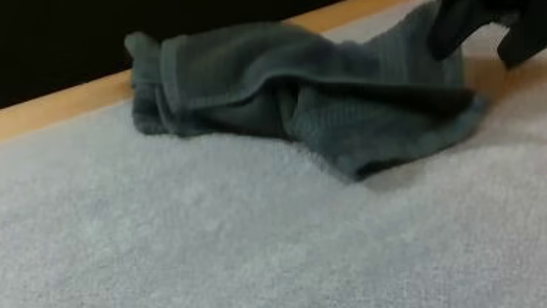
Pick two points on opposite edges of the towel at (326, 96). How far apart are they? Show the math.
Real size ≈ 27.5 cm
Edges: (133, 117), (461, 83)
Size in the image = sqrt((461 - 133)^2 + (117 - 83)^2) = 330 px
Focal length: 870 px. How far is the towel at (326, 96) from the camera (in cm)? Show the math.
Distance from the camera = focal length * real size / size in the image = 870 * 27.5 / 330 = 72.5 cm
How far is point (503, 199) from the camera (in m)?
0.630
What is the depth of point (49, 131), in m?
0.715
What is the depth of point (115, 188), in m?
0.648
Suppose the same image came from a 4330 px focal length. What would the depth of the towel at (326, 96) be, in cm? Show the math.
Distance from the camera = focal length * real size / size in the image = 4330 * 27.5 / 330 = 360.8 cm
